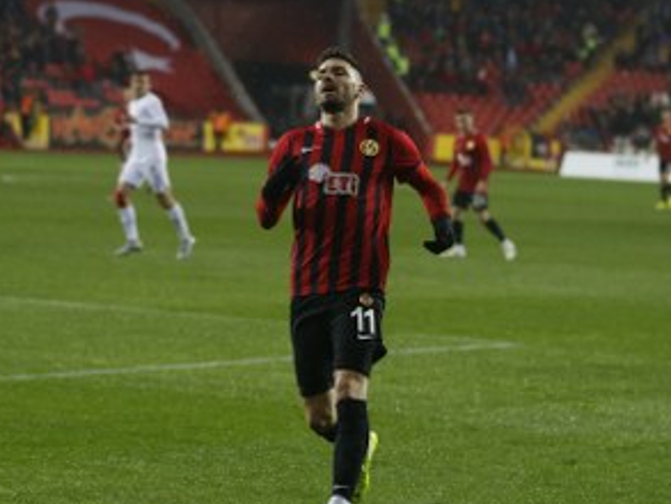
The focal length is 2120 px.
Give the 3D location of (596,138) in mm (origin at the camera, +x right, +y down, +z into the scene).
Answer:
(8102, -3515, 65444)

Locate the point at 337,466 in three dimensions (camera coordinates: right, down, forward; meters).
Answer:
(0.01, 1.00, 9.97)

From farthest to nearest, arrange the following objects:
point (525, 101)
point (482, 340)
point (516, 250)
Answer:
point (525, 101), point (516, 250), point (482, 340)

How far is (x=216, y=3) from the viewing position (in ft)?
255

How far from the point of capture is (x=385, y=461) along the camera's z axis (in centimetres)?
1214

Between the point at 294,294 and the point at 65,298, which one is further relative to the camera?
the point at 65,298

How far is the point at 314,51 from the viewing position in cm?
7857

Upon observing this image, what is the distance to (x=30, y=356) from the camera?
16.6 meters

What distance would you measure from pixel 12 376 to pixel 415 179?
5.60m

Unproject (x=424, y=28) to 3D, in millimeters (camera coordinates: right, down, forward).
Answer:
(3139, -7852, 74239)

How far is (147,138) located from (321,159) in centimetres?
1745

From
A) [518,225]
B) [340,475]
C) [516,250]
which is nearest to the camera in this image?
[340,475]

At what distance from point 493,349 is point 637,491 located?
6.99 metres

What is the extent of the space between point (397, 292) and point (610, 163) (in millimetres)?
39406

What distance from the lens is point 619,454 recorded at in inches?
496

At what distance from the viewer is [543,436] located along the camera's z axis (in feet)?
43.5

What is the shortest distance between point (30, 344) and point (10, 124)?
4603 cm

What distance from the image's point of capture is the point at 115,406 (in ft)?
46.0

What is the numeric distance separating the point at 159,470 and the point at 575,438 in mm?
2924

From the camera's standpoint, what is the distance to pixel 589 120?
6674cm

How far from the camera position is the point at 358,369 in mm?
10148

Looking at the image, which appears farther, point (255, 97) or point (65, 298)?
point (255, 97)

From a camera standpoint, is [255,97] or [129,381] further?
[255,97]
